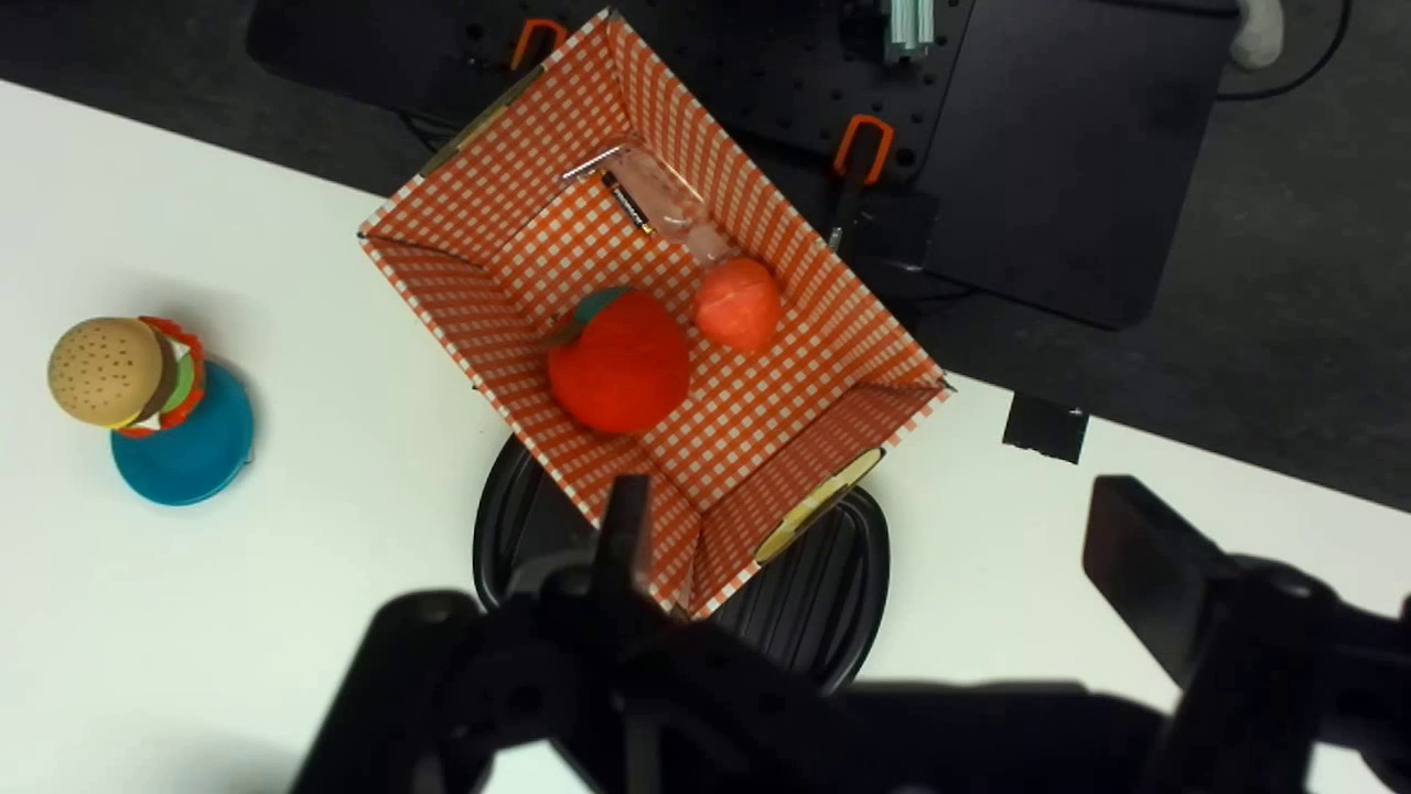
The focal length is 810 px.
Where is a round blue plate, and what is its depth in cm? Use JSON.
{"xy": [182, 447], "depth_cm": 54.0}
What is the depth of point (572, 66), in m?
0.42
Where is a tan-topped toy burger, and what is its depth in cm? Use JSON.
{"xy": [127, 376], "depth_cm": 49.1}
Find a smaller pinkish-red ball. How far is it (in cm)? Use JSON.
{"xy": [739, 303], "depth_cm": 44.8}
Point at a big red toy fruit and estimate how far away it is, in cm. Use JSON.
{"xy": [623, 364], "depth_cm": 42.9}
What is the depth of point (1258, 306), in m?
1.28
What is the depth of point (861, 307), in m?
0.40
